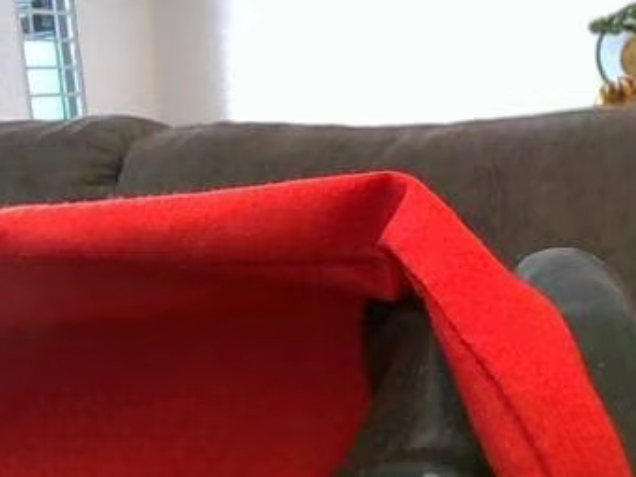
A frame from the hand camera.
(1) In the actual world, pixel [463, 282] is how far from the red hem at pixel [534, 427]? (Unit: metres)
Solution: 0.014 metres
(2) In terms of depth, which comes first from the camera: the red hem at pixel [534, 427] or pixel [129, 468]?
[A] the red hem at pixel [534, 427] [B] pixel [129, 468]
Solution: [A] the red hem at pixel [534, 427]
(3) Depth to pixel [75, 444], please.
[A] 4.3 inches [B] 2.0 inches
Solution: [A] 4.3 inches
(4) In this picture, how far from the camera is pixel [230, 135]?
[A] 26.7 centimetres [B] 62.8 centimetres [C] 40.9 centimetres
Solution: [B] 62.8 centimetres
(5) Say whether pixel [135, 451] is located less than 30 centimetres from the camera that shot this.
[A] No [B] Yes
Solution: [B] Yes
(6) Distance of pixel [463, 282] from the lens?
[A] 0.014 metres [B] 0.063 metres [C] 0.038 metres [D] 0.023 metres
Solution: [B] 0.063 metres
